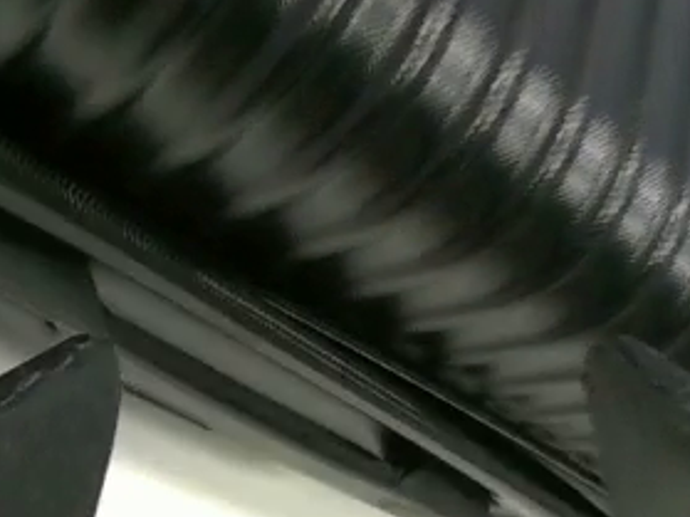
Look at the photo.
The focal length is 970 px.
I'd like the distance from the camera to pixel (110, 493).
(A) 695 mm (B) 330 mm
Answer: (B) 330 mm
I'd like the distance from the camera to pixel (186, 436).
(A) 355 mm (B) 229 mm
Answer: (A) 355 mm
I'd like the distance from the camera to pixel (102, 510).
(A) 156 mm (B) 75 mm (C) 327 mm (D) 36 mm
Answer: (C) 327 mm
